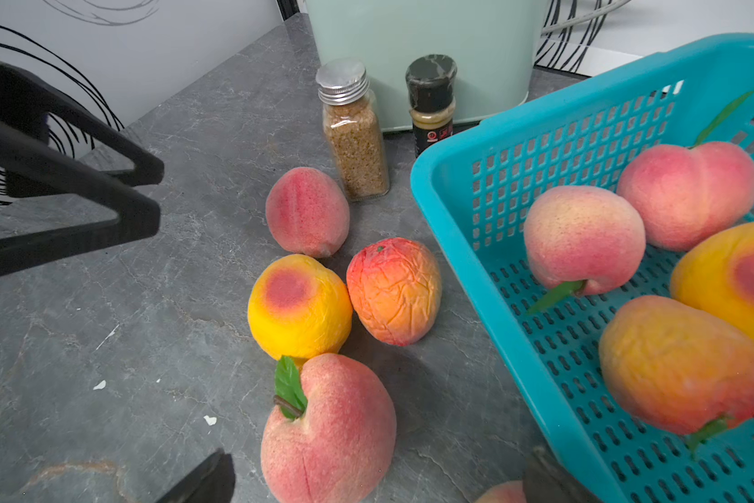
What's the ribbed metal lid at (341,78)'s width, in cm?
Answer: Around 3.9 cm
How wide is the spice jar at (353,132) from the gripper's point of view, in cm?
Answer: Around 4.8 cm
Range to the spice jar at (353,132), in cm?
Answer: Around 26.3 cm
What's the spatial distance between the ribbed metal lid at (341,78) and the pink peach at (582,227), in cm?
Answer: Around 20.2 cm
